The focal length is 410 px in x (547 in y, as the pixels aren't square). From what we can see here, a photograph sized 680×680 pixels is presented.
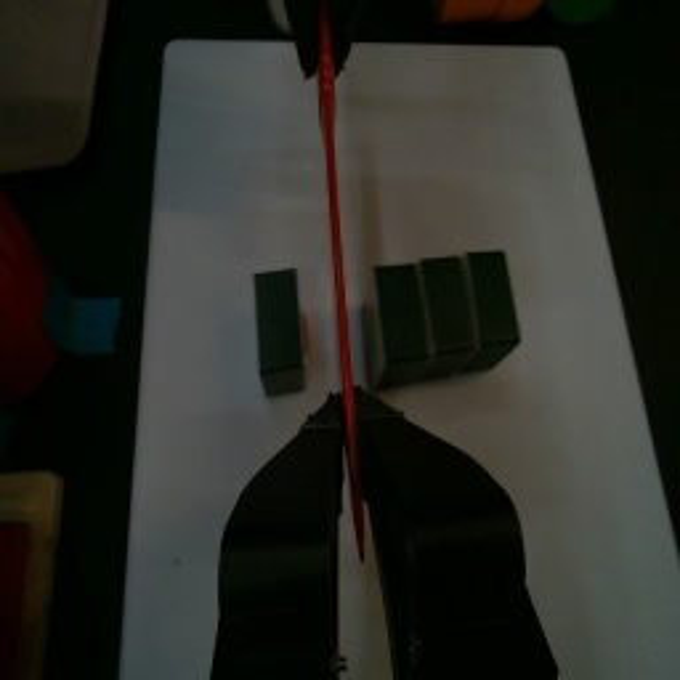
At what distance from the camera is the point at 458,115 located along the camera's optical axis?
25.2 cm

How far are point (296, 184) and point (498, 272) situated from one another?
0.116 m

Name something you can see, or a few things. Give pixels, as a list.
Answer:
- blade (336,213)

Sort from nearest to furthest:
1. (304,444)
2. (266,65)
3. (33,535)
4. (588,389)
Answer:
(304,444) < (33,535) < (588,389) < (266,65)

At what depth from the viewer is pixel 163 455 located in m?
0.195

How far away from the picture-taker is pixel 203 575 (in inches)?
7.25

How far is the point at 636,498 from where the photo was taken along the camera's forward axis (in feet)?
0.673

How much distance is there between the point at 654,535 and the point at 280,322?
0.200 m

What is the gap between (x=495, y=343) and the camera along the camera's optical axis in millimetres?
182

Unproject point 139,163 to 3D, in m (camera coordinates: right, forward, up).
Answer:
(-0.115, 0.232, 0.079)

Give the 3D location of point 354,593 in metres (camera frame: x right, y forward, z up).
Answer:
(0.006, 0.187, -0.085)

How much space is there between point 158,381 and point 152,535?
0.180 feet

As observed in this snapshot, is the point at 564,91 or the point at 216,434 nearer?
the point at 216,434

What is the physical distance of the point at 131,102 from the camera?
241mm

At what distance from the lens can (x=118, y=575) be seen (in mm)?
183

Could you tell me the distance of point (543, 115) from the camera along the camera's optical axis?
10.10 inches

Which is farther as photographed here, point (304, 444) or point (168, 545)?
point (168, 545)

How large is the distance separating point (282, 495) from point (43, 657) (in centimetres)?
16.7
